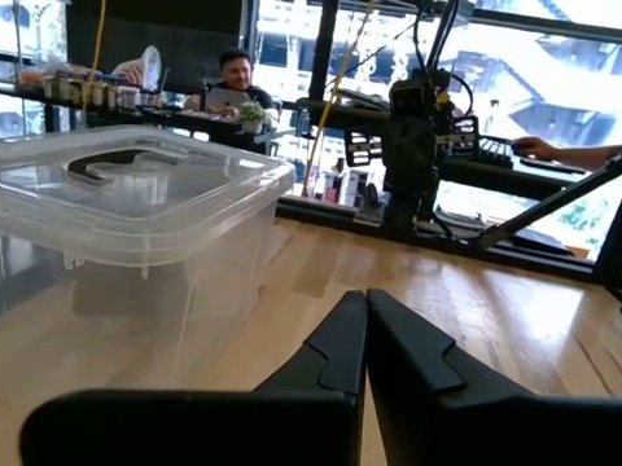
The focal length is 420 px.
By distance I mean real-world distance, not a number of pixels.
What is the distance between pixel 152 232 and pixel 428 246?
574 millimetres

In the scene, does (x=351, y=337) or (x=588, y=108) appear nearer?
(x=351, y=337)

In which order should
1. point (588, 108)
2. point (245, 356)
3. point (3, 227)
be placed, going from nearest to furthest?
point (3, 227) < point (245, 356) < point (588, 108)

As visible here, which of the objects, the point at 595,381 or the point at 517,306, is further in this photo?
the point at 517,306

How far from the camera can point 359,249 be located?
2.110ft

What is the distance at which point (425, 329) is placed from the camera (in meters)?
0.079

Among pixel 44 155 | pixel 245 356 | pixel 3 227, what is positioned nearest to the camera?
pixel 3 227

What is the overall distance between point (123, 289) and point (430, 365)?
258mm

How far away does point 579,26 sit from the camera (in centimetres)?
251.0

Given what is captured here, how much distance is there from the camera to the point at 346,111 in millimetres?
608

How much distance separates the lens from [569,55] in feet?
8.513

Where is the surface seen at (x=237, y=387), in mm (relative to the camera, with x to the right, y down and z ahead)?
(-56, 119, 320)

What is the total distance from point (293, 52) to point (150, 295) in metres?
3.185

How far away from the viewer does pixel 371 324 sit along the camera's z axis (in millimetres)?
85

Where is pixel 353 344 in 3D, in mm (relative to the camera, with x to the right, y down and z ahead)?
(7, 19, 72)

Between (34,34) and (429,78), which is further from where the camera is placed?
(34,34)

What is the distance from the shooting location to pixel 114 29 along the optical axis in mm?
3274

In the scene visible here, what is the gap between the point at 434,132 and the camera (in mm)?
580

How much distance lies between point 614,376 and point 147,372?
459mm

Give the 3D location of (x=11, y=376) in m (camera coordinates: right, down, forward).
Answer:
(-0.215, 0.103, 0.298)

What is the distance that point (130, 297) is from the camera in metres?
0.285

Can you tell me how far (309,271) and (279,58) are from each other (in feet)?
9.814

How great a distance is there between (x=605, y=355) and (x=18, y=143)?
598 mm
